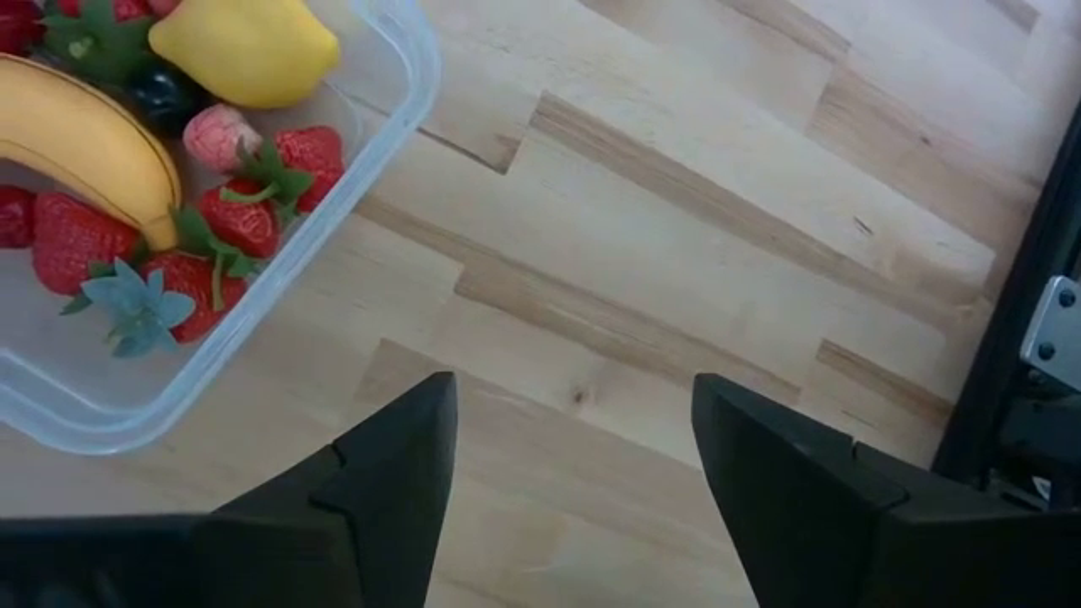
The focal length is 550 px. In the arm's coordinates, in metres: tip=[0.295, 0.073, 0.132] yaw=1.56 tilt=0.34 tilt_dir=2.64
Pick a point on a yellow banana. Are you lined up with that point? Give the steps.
Yellow banana: at (86, 144)
Spot straight below the gripper: (511, 325)
Gap right in the picture ≈ -0.148 m
Gap up in the picture ≈ 0.067 m
Picture right, in the arm's axes = (cos(yaw), sin(yaw)) = (cos(1.56), sin(1.56)) = (0.011, 1.000)
Picture up, in the arm's axes = (-sin(yaw), cos(yaw)) = (-1.000, 0.011)
Move = gap right × picture right + gap up × picture up = -0.148 × (0.011, 1.000) + 0.067 × (-1.000, 0.011) = (-0.069, -0.147) m
Target = tip + move = (0.295, 0.073) + (-0.069, -0.147) = (0.226, -0.074) m
Distance to move = √((-0.069)² + (-0.147)²) = 0.162 m
Lined up (within 0.02 m)? 0.162 ≥ 0.02, so no
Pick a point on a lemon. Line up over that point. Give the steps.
Lemon: at (247, 48)
Spot straight below the gripper: (511, 325)
Gap right in the picture ≈ -0.097 m
Gap up in the picture ≈ 0.102 m
Picture right, in the arm's axes = (cos(yaw), sin(yaw)) = (cos(1.56), sin(1.56)) = (0.011, 1.000)
Picture up, in the arm's axes = (-sin(yaw), cos(yaw)) = (-1.000, 0.011)
Move = gap right × picture right + gap up × picture up = -0.097 × (0.011, 1.000) + 0.102 × (-1.000, 0.011) = (-0.103, -0.096) m
Target = tip + move = (0.295, 0.073) + (-0.103, -0.096) = (0.192, -0.023) m
Distance to move = √((-0.103)² + (-0.096)²) = 0.141 m
Lined up already (within 0.02 m)? 0.141 ≥ 0.02, so no
